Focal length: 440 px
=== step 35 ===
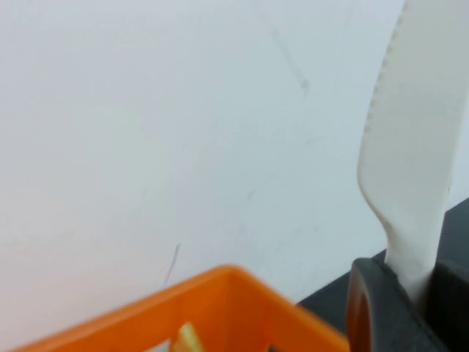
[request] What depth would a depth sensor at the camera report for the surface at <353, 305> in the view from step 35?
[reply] ~10.9 centimetres.
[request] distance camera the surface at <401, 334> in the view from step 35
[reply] ~7.8 centimetres.
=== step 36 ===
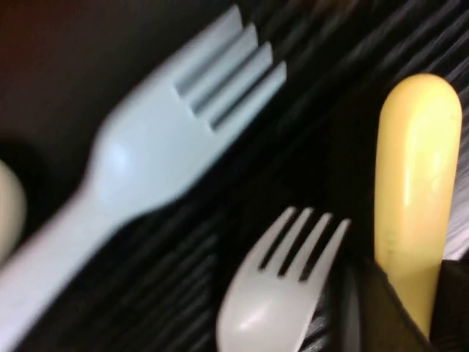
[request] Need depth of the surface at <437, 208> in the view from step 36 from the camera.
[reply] ~10.6 centimetres.
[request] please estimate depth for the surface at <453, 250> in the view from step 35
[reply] ~67.8 centimetres.
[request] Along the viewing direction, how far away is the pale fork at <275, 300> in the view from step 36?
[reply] ~13.2 centimetres.
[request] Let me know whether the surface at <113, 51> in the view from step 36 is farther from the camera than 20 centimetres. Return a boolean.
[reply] False
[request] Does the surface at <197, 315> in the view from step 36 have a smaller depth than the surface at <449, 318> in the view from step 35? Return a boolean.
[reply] False
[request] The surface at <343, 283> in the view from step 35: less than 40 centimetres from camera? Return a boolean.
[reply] False
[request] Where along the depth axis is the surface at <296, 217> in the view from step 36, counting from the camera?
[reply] ~13.6 centimetres.
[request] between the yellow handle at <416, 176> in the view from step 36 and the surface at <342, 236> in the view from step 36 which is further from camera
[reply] The surface at <342, 236> in the view from step 36.
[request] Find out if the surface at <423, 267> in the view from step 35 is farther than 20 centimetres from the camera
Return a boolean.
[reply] False
